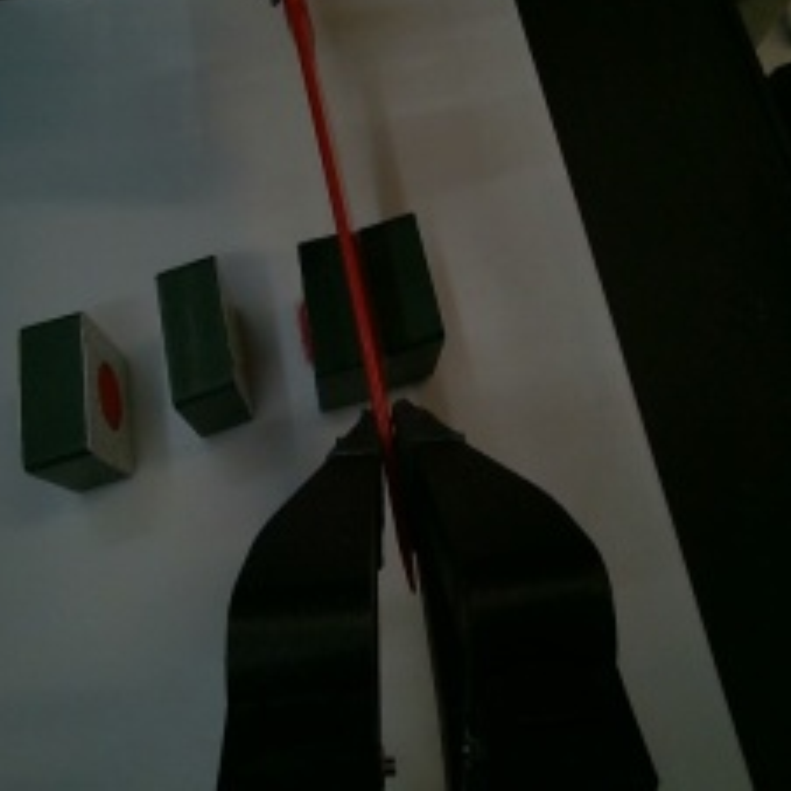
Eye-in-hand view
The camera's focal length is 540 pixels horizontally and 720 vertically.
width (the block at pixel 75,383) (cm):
3.4
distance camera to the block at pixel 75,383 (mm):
165
